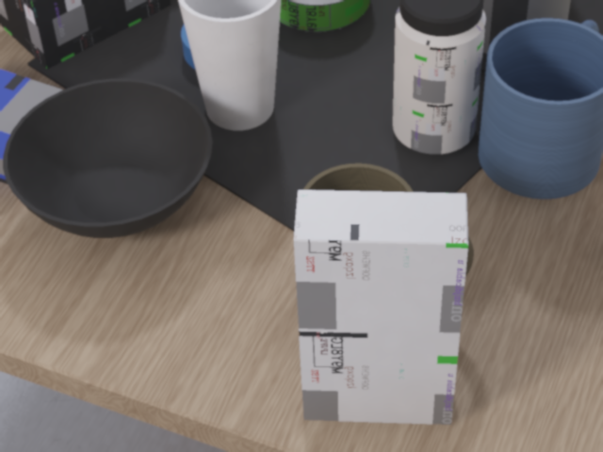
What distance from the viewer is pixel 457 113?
924 millimetres

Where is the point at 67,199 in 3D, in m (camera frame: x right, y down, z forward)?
(-0.165, -0.019, 0.934)

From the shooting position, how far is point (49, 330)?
866 millimetres

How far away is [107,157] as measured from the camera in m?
0.960

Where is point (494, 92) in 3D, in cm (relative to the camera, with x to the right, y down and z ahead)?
(12.9, -8.9, 88.6)

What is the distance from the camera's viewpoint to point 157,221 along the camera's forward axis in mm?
880

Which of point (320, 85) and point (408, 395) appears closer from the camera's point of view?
point (408, 395)

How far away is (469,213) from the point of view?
3.027 feet

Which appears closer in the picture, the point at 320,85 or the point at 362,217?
the point at 362,217

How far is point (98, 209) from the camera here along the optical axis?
92.7 cm

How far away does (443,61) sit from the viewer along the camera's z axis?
88.5 centimetres

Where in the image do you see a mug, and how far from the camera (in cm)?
[538, 129], 87.8 cm

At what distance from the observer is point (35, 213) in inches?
34.27

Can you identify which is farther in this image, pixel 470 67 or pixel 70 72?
pixel 70 72

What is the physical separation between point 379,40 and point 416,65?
0.510 feet

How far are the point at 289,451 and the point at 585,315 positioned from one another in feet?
0.706

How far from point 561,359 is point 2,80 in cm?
45.9

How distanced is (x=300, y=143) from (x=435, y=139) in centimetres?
10.1
